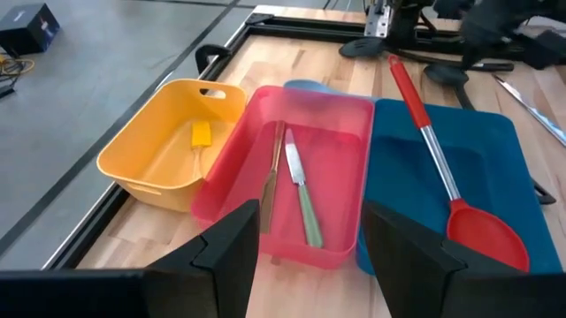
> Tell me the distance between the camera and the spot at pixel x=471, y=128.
416 millimeters
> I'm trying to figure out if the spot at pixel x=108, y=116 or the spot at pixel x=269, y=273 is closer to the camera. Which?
the spot at pixel x=269, y=273
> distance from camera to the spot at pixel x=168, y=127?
473 millimeters
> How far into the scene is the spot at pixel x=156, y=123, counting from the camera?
446 millimeters
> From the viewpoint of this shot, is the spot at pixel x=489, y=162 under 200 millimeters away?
nope
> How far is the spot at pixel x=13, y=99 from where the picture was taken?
2089 millimeters
